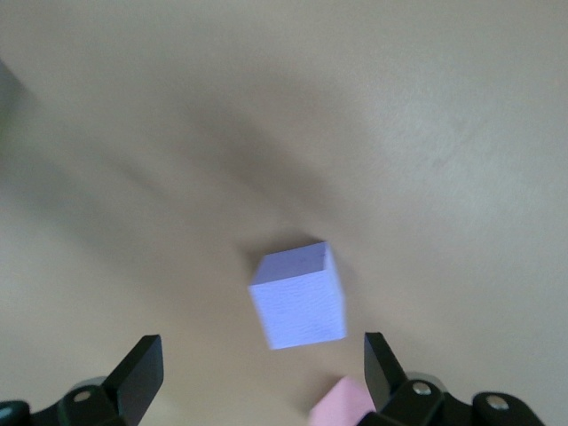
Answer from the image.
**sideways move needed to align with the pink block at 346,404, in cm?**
6.8cm to the right or so.

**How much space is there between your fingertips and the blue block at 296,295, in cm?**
Something like 10.3cm.

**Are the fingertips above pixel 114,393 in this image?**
Yes.

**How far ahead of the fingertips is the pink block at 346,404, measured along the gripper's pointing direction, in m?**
Around 0.138m forward.

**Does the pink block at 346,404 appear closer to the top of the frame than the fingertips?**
No.

